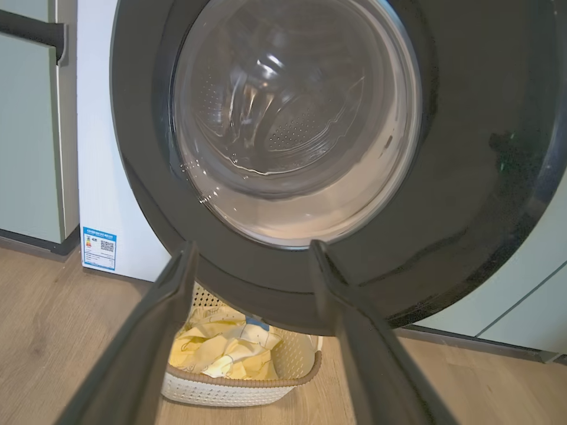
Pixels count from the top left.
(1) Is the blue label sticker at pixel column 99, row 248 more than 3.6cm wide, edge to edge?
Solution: yes
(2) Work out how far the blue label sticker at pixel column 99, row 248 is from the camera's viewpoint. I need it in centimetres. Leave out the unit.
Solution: 60
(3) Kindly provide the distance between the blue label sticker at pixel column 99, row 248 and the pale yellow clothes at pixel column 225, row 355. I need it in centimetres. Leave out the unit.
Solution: 36
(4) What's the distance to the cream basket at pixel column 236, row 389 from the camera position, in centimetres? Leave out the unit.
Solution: 44
